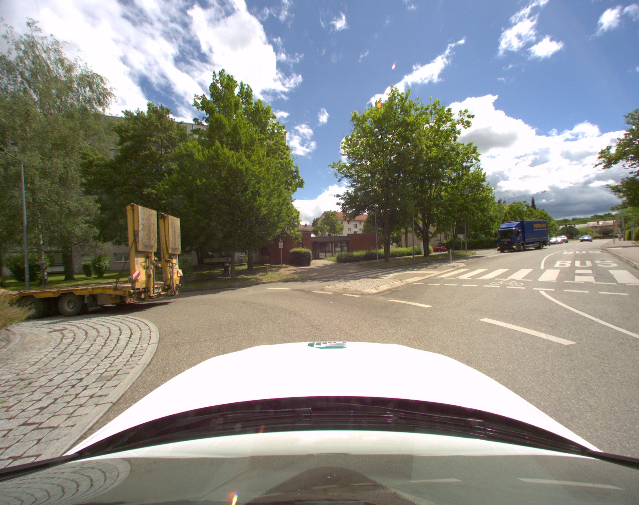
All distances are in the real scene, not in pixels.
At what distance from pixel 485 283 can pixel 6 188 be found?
2712 centimetres

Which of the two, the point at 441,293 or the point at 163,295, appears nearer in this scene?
the point at 441,293

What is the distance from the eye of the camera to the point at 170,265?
30.3 feet

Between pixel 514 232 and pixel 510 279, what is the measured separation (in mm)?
28413

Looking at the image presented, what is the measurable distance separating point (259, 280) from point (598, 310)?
14.5m

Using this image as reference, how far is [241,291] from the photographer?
477 inches

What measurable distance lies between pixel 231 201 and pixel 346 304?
973 cm

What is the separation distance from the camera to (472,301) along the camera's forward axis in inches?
256

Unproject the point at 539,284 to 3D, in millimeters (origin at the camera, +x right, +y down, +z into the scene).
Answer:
(7566, 1157, 8385)

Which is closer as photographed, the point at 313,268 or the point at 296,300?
the point at 296,300

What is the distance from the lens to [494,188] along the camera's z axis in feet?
92.4

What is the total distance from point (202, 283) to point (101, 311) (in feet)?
25.6

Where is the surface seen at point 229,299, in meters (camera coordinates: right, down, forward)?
(-3.71, 1.90, 9.41)

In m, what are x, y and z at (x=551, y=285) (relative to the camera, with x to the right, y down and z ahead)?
(7.76, 1.14, 8.17)

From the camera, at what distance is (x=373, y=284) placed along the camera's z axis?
10.4m

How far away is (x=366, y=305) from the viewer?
22.7 ft

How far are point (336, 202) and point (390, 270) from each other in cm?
856

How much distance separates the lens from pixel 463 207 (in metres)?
26.4

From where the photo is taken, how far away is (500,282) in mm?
9170

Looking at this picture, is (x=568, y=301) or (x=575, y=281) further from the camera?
(x=575, y=281)

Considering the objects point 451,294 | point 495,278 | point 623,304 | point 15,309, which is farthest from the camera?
point 495,278

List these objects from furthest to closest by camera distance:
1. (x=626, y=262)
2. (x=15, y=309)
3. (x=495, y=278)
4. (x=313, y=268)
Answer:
(x=313, y=268), (x=626, y=262), (x=495, y=278), (x=15, y=309)

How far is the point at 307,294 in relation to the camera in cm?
976
